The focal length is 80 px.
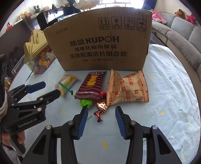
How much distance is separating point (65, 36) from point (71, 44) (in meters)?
0.023

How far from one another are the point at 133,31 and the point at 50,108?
0.799 ft

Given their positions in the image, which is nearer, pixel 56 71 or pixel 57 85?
pixel 57 85

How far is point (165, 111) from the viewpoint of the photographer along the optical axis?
4.48 inches

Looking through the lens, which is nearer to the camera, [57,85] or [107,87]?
[107,87]

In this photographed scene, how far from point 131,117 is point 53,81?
0.770 feet

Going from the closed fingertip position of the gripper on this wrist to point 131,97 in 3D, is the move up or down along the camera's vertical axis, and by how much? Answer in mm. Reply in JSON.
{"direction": "up", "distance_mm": 18}

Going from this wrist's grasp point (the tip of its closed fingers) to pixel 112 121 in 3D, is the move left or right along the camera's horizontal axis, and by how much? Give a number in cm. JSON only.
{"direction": "right", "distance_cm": 1.8}

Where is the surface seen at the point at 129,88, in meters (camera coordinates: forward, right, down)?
(0.121, 0.045, 0.002)

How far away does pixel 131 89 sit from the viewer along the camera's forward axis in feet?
0.396

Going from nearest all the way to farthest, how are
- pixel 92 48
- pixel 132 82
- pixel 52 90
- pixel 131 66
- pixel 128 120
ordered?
pixel 128 120, pixel 132 82, pixel 92 48, pixel 131 66, pixel 52 90

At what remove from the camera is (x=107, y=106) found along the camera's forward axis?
5.20 inches

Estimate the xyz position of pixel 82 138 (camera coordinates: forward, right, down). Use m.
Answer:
(0.114, -0.034, 0.093)

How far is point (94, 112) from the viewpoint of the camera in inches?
5.58

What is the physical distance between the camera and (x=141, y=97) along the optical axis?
125mm

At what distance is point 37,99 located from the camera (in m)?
0.093

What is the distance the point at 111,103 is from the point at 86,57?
117 millimetres

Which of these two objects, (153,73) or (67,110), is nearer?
(67,110)

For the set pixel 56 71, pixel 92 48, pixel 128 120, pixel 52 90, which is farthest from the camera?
pixel 56 71

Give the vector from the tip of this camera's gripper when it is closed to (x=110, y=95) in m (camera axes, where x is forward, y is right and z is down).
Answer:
(0.004, 0.014, -0.021)

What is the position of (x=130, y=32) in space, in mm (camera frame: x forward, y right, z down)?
(103, 50, -93)

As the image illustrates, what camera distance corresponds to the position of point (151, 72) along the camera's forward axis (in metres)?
0.175

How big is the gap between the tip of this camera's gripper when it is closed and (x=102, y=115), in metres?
0.017

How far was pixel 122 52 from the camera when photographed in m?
0.142

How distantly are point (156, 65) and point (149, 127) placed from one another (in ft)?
0.645

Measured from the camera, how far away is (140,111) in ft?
0.418

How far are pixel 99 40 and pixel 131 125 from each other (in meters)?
0.145
